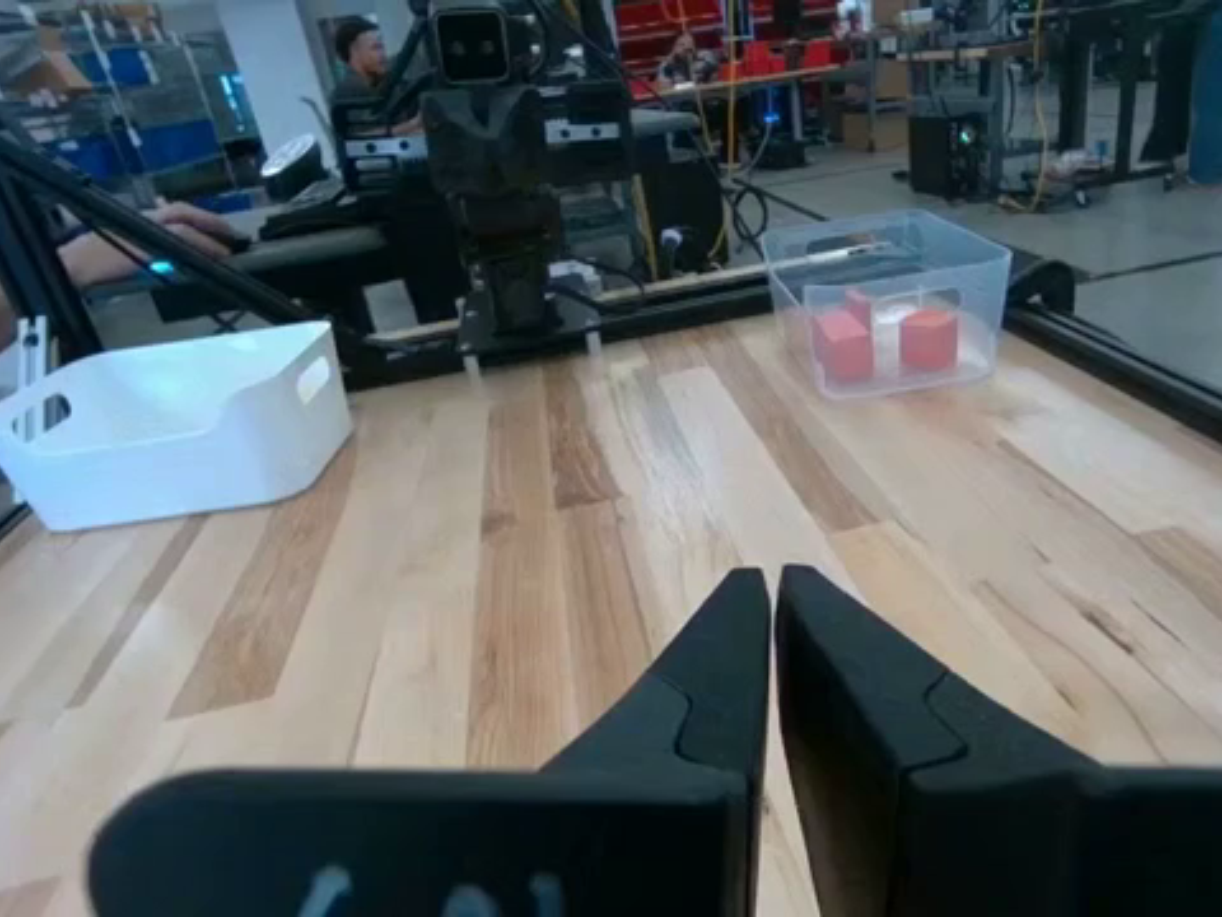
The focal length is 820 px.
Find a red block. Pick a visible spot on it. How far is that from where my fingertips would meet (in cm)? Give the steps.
Where the fingertips would meet: at (774, 605), depth ≈ 10.9 cm
Red block: at (843, 345), depth ≈ 54.8 cm
Ahead = object depth - fingertip depth = 54.8 - 10.9 = 43.9 cm
Right of the fingertips ≈ 8.9 cm
Down from the fingertips ≈ -9.9 cm
Straight-line distance = √(ahead² + right² + down²) = √(43.9² + 8.9² + (-9.9)²) = 45.9 cm
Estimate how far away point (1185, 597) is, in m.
0.338
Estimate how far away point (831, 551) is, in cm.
40.1
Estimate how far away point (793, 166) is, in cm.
567.2
